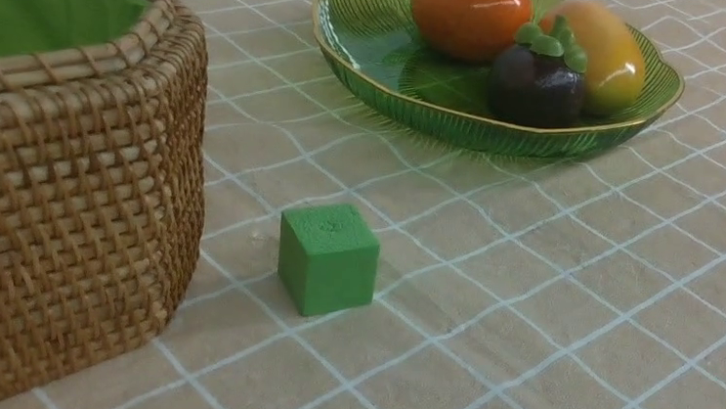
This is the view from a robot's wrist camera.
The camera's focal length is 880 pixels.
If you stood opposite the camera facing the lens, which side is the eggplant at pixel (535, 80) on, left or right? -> left
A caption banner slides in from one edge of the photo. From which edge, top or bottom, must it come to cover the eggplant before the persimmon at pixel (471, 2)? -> bottom
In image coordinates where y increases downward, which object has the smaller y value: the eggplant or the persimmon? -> the persimmon
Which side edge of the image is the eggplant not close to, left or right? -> left
